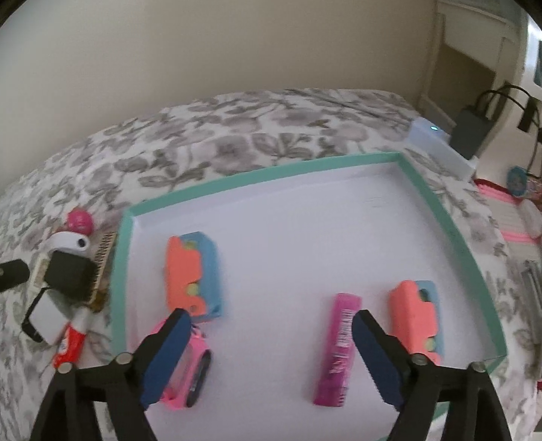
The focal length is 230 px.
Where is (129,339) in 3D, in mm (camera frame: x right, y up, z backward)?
(-119, -95, -148)

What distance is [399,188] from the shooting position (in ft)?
0.732

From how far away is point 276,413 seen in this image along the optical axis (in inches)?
4.46

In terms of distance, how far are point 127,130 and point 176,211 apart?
29.9cm

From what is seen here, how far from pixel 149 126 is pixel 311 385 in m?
0.445

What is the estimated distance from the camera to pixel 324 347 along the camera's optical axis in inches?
5.48

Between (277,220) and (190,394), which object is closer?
(190,394)

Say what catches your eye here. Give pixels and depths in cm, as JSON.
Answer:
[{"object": "magenta bar", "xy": [336, 348], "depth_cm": 12.9}, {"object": "pink toy car", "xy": [189, 369], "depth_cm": 11.7}, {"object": "teal-rimmed tray", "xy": [449, 222], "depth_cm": 16.8}]

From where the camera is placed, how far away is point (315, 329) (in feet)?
0.484

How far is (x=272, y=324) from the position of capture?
15.2 cm

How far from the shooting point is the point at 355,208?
20.9cm

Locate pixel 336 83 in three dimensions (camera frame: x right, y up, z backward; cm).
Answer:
(13.8, 29.8, -42.4)

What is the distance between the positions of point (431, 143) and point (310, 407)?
1.125 ft

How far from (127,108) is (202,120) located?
24.5 centimetres

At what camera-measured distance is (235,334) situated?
0.489 feet

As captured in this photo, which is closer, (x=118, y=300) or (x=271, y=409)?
(x=271, y=409)

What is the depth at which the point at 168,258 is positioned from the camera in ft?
0.543

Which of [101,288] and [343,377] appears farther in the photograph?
[101,288]
